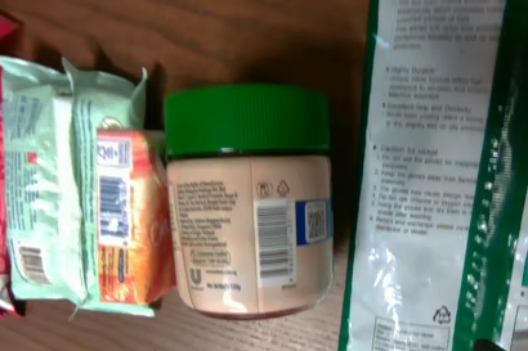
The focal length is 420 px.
Operator: Tell me how wide the jar located at <247, 130> is. Use cm. Digits only.
Robot: 6.1
Operator: Tell me the distance between the camera and the jar located at <247, 130>. Use cm. Digits only.
Robot: 14.4
